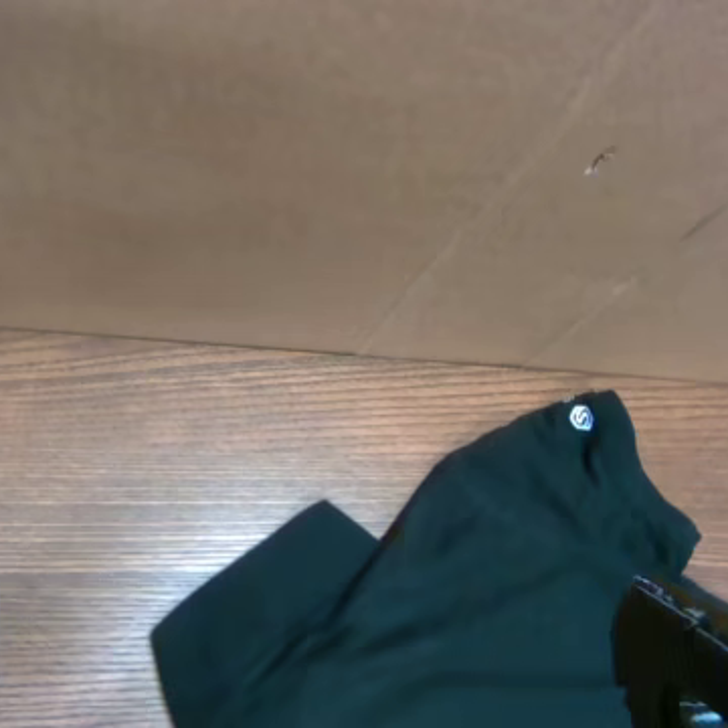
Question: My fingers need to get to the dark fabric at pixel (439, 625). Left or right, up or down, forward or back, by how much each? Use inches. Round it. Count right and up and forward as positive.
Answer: 3, -11, 10

